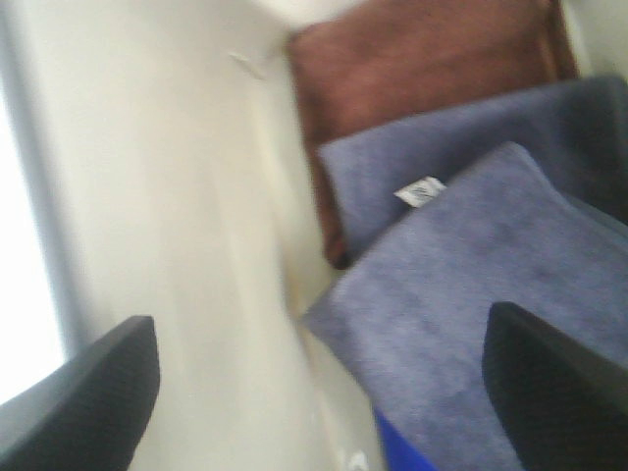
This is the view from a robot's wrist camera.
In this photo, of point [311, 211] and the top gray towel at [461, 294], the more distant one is point [311, 211].
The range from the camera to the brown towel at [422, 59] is 11.9 inches.
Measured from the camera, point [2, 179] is 9.8 inches away.
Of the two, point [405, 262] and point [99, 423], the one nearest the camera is point [99, 423].
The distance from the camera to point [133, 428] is 4.1 inches.
